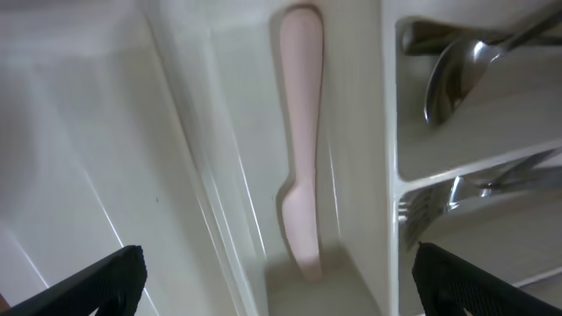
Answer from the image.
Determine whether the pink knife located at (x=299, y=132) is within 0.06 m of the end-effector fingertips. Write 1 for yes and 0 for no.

0

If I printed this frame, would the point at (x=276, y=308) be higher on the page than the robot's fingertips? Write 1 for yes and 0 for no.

0

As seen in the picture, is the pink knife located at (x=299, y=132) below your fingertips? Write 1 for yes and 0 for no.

0

